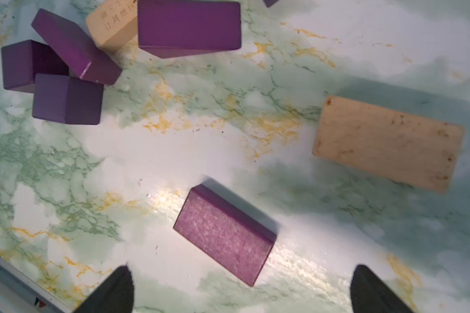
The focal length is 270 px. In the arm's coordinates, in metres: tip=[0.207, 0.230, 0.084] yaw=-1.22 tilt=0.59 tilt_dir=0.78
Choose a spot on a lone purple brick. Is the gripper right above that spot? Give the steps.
Lone purple brick: at (226, 233)
Going straight down, the gripper lands at: (266, 226)
Gap right in the picture: about -0.024 m
Gap up in the picture: about -0.004 m
Picture right, in the arm's axes = (cos(yaw), sin(yaw)) = (cos(-1.22), sin(-1.22)) = (0.344, -0.939)
Picture up, in the arm's axes = (-sin(yaw), cos(yaw)) = (0.939, 0.344)
Move = gap right * picture right + gap up * picture up = -0.024 * (0.344, -0.939) + (-0.004) * (0.939, 0.344) = (-0.012, 0.021) m
New position = tip + move = (0.207, 0.230) + (-0.012, 0.021) = (0.195, 0.251) m
Length of the move = sqrt((-0.012)^2 + 0.021^2) = 0.024 m
Lined up (within 0.02 m)? 0.024 >= 0.02, so no
